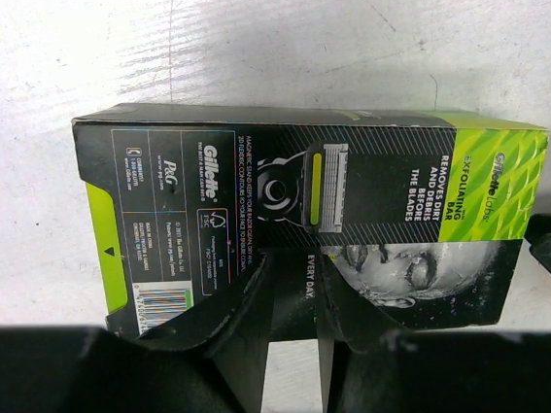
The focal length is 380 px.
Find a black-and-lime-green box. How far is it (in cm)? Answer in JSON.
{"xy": [415, 201], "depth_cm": 15.3}
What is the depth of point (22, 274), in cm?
19.6
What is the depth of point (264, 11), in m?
0.169
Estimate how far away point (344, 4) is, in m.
0.173
